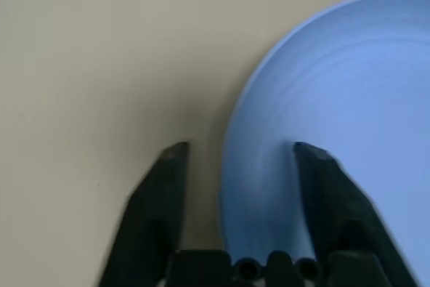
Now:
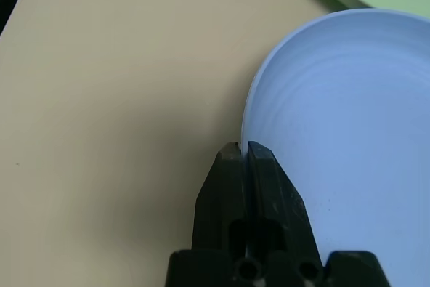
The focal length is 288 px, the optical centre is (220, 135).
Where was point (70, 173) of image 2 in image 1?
[79, 127]
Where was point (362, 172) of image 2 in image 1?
[398, 130]
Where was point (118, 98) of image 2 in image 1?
[129, 48]
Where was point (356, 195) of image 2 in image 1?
[391, 155]
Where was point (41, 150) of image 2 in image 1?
[48, 102]
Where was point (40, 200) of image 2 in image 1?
[48, 155]
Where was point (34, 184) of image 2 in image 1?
[41, 138]
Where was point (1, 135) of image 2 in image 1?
[6, 86]
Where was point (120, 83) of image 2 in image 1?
[131, 32]
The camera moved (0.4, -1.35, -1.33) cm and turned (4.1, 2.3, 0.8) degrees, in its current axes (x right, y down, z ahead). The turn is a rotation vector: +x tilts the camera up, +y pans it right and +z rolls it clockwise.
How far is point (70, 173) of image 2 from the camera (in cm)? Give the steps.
Match in image 1: (79, 127)
Lens distortion: small
Corrected for the turn = (79, 127) rotated by (-4.1, -2.3, -0.8) degrees = (64, 150)
Shift in y = 150 - 173 = -23 px
Pixels from centre = 150 - 135 = 15 px
Depth = (focal length * move down - pixels from centre * move ahead) / shift = (288 * (-1.35) - 15 * (-1.33)) / (-23) = (-388.8 - (-19.95)) / (-23) = -368.85 / (-23) = 16.0 cm
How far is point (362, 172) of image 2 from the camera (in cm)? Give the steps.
Match in image 1: (398, 130)
Lens distortion: small
Corrected for the turn = (398, 130) rotated by (-4.1, -2.3, -0.8) degrees = (383, 148)
Shift in y = 148 - 172 = -24 px
Pixels from centre = 148 - 135 = 13 px
Depth = (focal length * move down - pixels from centre * move ahead) / shift = (288 * (-1.35) - 13 * (-1.33)) / (-24) = (-388.8 - (-17.29)) / (-24) = -371.51 / (-24) = 15.5 cm
